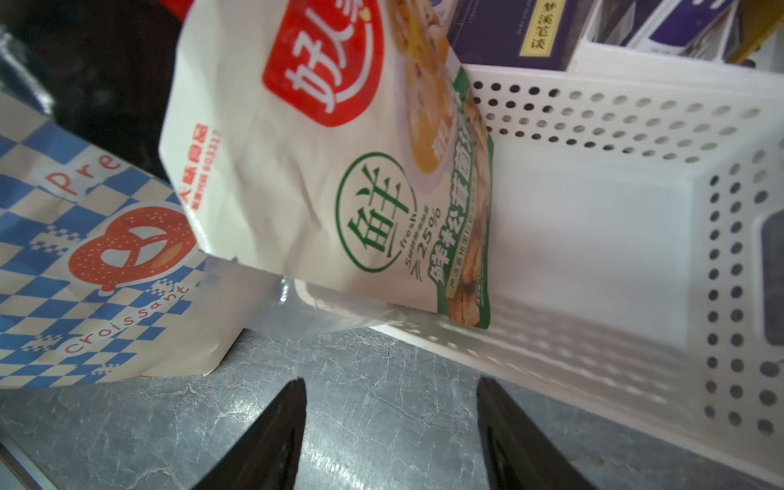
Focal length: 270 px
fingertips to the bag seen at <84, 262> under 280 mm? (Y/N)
Y
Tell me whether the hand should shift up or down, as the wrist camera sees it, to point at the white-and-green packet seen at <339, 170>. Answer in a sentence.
As shown by the wrist cam, the gripper reaches the white-and-green packet seen at <339, 170> in aim by moving up.
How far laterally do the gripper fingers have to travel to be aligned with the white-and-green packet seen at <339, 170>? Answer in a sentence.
The TCP must translate sideways to align with the white-and-green packet seen at <339, 170>, by 17 mm to the left.
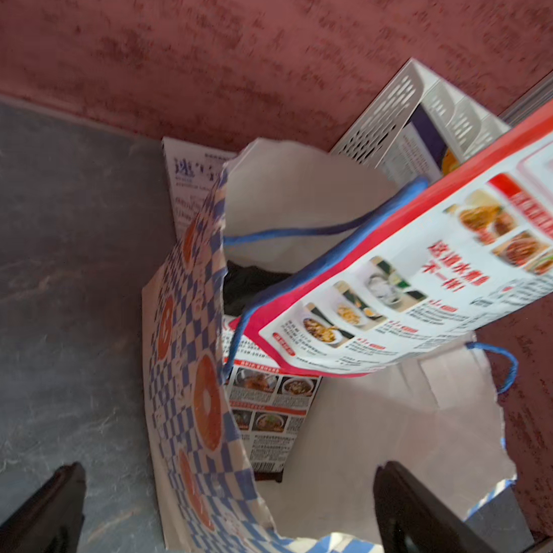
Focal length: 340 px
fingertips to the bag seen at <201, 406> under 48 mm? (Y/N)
N
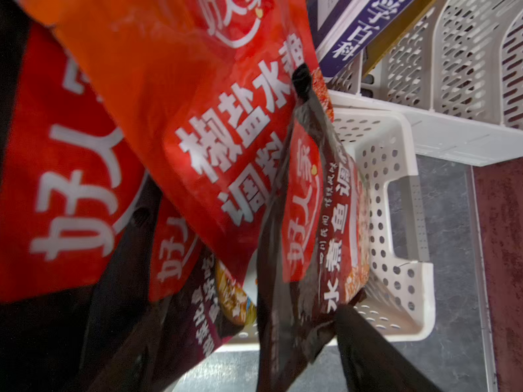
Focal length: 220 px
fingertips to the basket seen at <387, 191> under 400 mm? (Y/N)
Y
